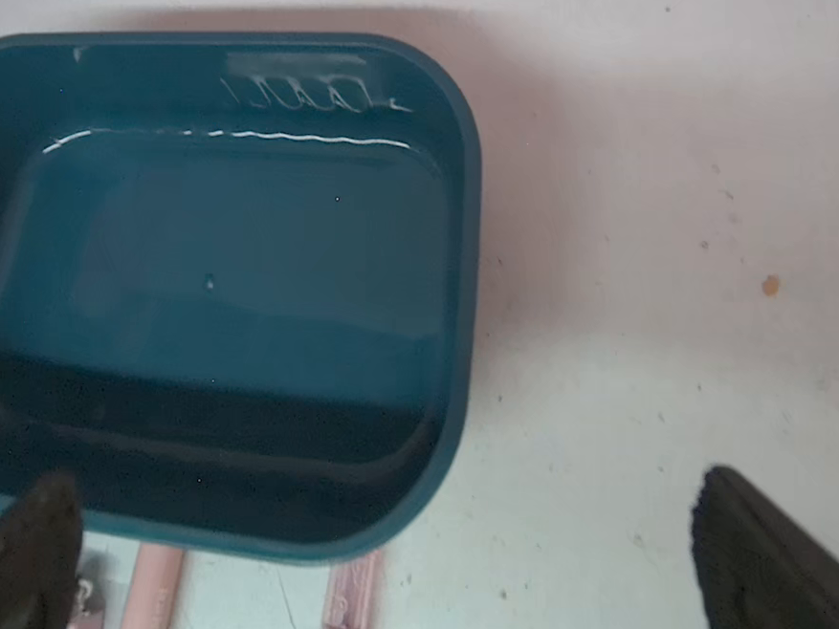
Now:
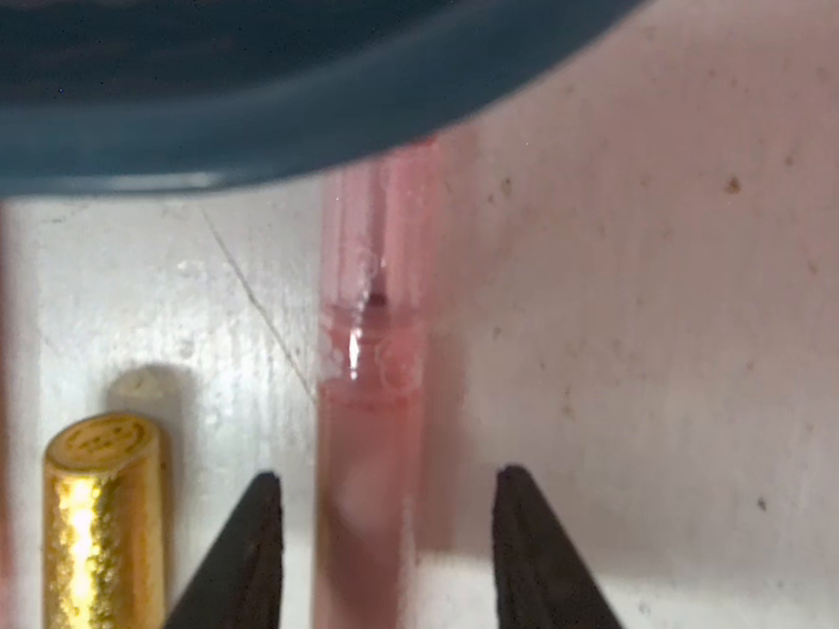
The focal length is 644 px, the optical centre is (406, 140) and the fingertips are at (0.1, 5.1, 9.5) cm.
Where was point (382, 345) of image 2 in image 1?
out of view
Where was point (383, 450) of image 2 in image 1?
out of view
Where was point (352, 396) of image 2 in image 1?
out of view
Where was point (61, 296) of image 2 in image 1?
[204, 605]
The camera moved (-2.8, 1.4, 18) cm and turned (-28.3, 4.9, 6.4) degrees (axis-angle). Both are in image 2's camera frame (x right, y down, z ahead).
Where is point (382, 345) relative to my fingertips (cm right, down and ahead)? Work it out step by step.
Match in image 1: out of view, so can't triangulate
Depth by eye ≈ 10.3 cm
Right of the camera ≈ -0.4 cm
Down from the camera ≈ 3.1 cm
Offset = (right, down, depth) − fingertips = (-0.4, 3.1, 10.3) − (0.1, 5.1, 9.5) = (-0.5, -2.0, 0.8) cm
Would closing now pinch that exact spot? no
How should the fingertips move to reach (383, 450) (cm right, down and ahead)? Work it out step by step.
Match in image 1: out of view, so can't triangulate
Depth by eye ≈ 10.4 cm
Right of the camera ≈ -0.4 cm
Down from the camera ≈ 4.7 cm
Offset = (right, down, depth) − fingertips = (-0.4, 4.7, 10.4) − (0.1, 5.1, 9.5) = (-0.5, -0.4, 0.9) cm
Would closing now pinch that exact spot? maybe
